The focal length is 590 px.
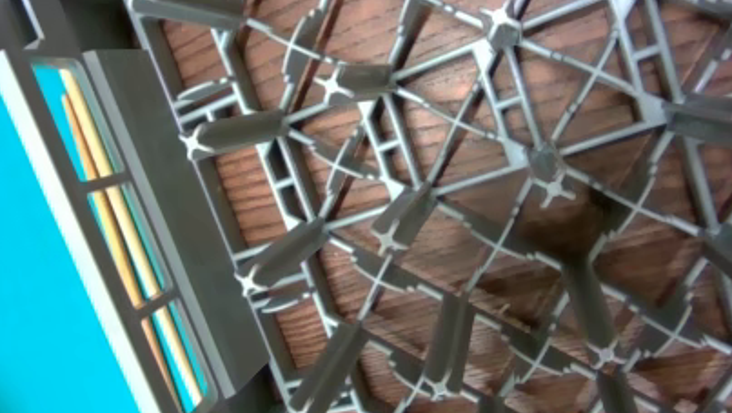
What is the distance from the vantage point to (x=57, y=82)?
0.307m

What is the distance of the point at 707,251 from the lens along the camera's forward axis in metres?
0.237

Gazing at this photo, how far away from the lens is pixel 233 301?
0.916ft

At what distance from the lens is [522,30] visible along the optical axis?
241mm

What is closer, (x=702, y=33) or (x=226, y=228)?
(x=702, y=33)

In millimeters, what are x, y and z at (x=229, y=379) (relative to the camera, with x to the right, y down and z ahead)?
(-61, 78, 257)

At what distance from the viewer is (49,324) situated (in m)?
0.342

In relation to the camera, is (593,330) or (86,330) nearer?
(593,330)

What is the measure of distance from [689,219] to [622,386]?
0.075 meters

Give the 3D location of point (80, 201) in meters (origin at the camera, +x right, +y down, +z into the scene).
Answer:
(-0.105, -0.002, 0.210)

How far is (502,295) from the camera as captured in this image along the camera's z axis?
27.7cm

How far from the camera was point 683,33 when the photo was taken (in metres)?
0.237

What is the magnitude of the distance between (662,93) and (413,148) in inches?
3.90

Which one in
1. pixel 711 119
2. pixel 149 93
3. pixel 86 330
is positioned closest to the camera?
pixel 711 119

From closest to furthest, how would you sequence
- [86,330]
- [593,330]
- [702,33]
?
[593,330] < [702,33] < [86,330]

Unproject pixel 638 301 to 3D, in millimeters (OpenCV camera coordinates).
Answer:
(111, 39, 248)

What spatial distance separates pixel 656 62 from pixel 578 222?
68mm

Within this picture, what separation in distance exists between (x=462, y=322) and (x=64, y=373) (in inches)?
10.09

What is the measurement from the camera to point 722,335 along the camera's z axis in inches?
9.89

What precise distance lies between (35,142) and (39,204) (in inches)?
5.68

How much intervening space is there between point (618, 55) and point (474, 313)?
12.1 centimetres

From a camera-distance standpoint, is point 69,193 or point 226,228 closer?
point 69,193

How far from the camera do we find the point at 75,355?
0.343 meters
